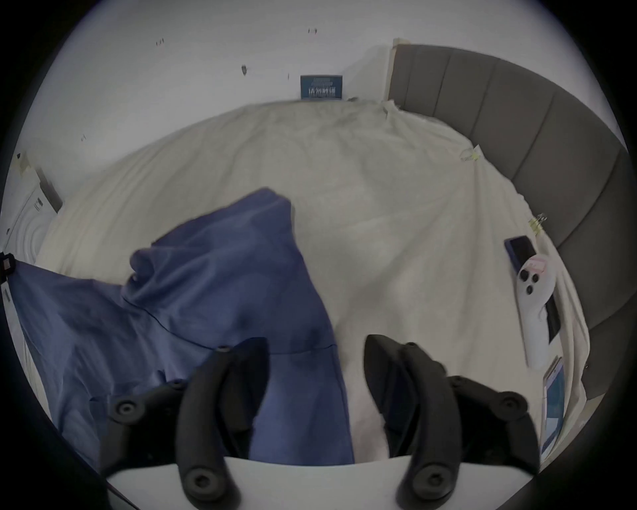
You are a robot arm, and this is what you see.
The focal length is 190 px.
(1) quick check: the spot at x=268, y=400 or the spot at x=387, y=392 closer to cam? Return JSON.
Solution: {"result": "spot at x=387, y=392"}
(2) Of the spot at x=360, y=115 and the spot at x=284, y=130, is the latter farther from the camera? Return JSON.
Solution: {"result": false}
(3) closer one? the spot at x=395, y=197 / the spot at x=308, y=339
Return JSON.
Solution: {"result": "spot at x=308, y=339"}
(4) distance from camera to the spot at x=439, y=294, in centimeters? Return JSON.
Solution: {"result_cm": 14.3}
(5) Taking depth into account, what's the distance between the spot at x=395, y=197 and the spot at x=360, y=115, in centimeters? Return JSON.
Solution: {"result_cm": 36.5}
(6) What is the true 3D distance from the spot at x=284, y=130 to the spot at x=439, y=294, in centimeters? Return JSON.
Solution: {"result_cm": 40.0}
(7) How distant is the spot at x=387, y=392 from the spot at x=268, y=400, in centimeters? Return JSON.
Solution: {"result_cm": 11.1}
